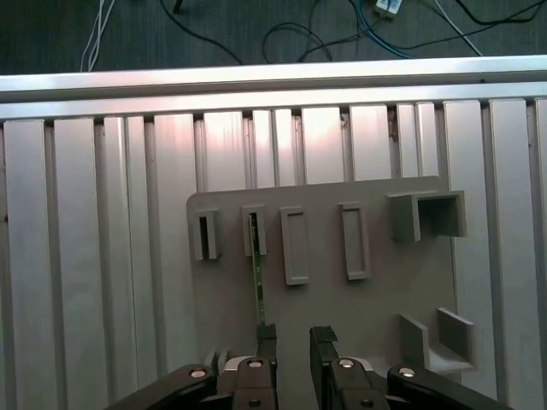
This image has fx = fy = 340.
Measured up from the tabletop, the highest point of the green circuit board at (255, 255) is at 2.8 centimeters.
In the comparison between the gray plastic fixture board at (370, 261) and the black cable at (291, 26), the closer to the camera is the gray plastic fixture board.
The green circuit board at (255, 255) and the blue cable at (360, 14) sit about 117.1 centimeters from each other.
